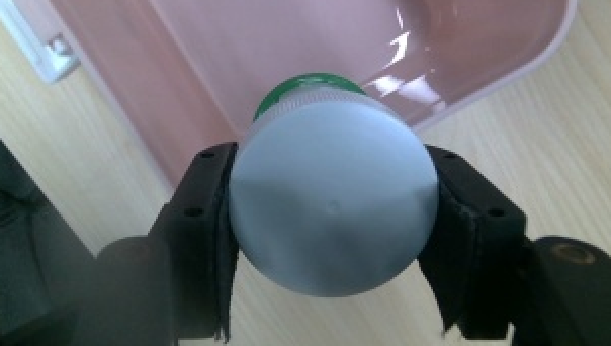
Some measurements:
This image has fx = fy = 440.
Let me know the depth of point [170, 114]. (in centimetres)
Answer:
Point [170, 114] sits about 19.6 centimetres away.
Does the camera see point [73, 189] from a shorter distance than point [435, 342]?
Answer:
Yes
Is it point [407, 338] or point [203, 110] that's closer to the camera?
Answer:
Should be point [203, 110].
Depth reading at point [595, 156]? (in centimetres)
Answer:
Estimated at 30.0 centimetres.
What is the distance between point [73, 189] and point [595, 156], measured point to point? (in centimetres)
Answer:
I'd say 35.0 centimetres.
